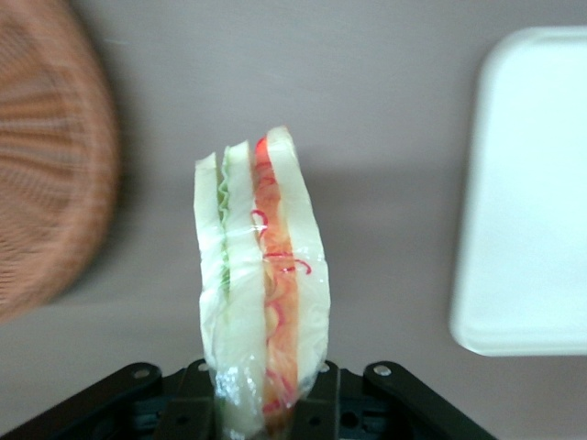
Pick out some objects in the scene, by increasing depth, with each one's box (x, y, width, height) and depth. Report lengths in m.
- brown wicker basket: [0, 0, 119, 322]; 0.268 m
- white plastic tray: [450, 28, 137, 328]; 0.311 m

